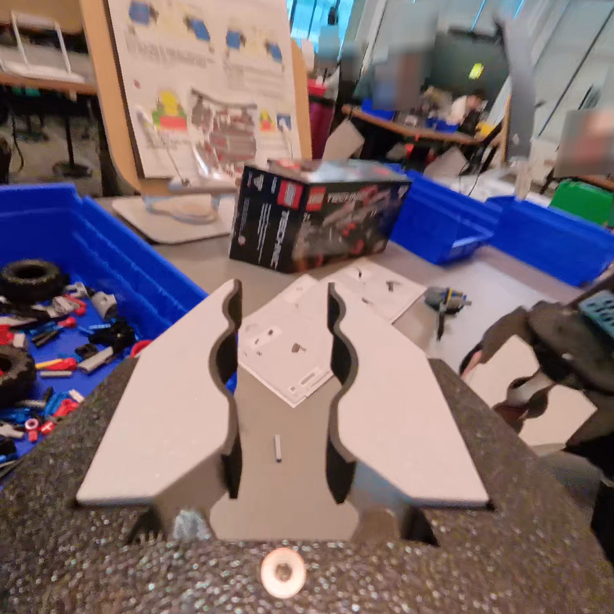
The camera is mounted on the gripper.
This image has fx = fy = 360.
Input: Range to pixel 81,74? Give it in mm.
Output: 1442mm
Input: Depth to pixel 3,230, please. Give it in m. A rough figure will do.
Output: 0.35m
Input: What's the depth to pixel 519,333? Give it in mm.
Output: 263mm
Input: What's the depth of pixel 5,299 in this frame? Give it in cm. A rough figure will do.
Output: 35cm
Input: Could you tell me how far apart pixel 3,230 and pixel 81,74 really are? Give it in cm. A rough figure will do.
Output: 150cm
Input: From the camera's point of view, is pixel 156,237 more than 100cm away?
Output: no
